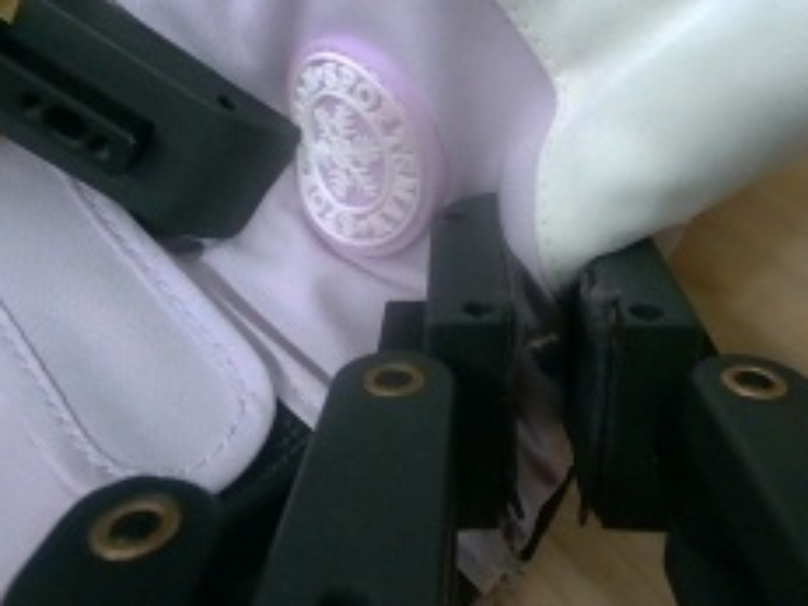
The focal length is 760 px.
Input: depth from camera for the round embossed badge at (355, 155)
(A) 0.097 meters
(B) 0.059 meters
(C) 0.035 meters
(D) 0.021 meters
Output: A
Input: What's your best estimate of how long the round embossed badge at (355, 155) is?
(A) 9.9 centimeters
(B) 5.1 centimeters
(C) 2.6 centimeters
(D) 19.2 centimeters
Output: C
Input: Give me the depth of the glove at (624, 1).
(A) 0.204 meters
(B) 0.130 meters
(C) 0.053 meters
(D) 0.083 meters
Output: D
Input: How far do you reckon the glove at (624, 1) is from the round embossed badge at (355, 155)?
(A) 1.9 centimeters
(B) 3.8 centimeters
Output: B
